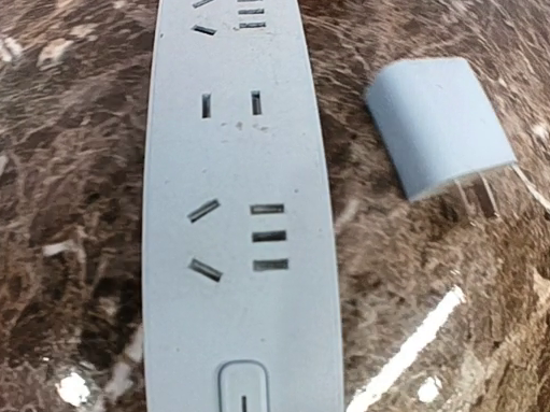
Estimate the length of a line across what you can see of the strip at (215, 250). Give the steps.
Real span: about 4.4 cm
Edges: (142, 253), (334, 246)
Apparent span = sqrt((334 - 142)^2 + (253 - 246)^2) = 192 px
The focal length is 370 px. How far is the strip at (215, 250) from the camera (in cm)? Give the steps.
Depth = focal length * real span / apparent span = 370 * 4.4 / 192 = 8.5 cm
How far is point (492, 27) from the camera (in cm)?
14.7
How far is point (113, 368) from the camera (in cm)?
10.2
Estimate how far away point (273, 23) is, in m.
0.095
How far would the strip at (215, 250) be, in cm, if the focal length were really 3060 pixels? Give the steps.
Depth = focal length * real span / apparent span = 3060 * 4.4 / 192 = 70.1 cm
